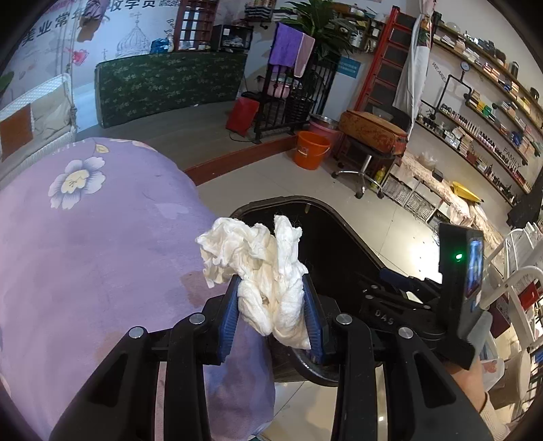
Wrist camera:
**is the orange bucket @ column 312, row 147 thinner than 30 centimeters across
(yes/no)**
Yes

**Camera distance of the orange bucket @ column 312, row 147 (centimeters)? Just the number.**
157.6

